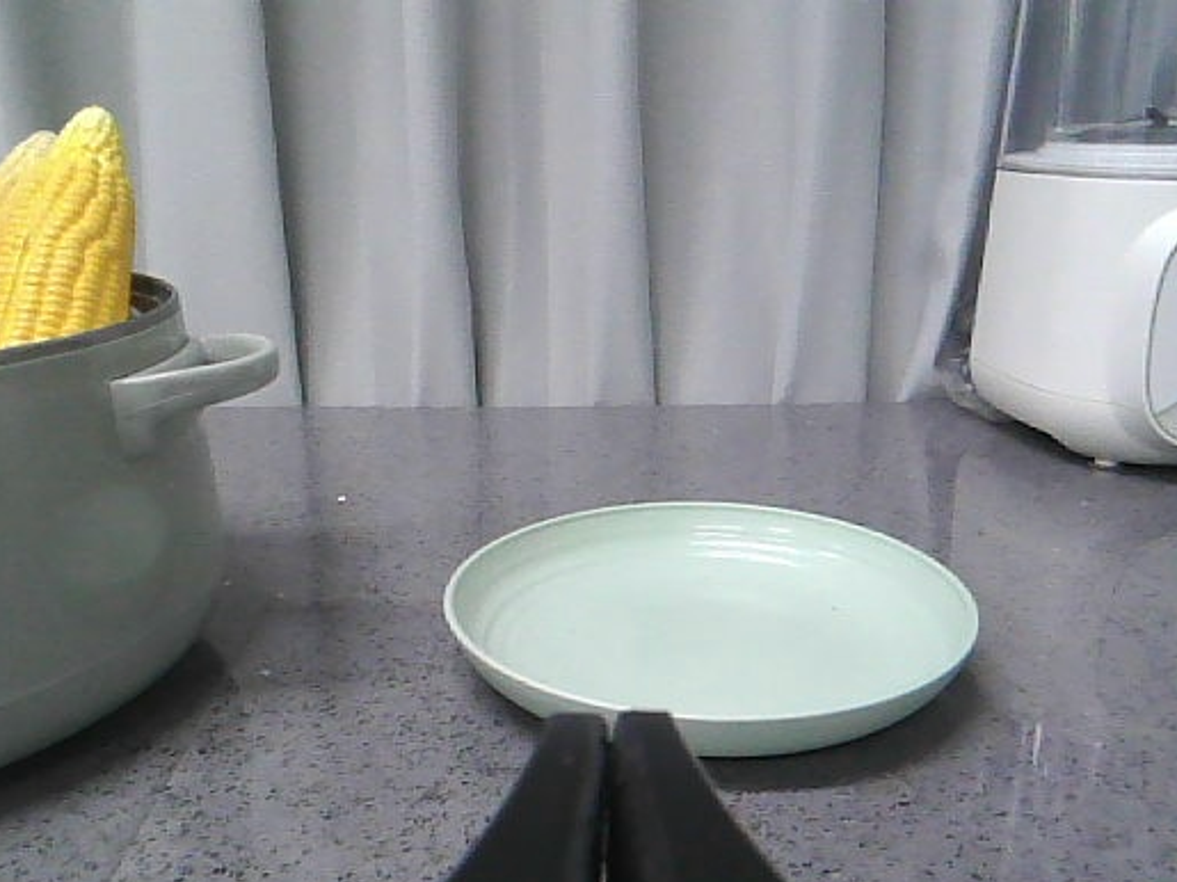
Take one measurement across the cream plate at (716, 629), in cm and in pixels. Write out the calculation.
Physical span: about 18.7 cm
Edge pixels: (453, 629), (977, 629)
Span in pixels = 977 - 453 = 524 px
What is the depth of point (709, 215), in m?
0.801
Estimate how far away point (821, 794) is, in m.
0.356
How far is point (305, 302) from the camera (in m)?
0.800
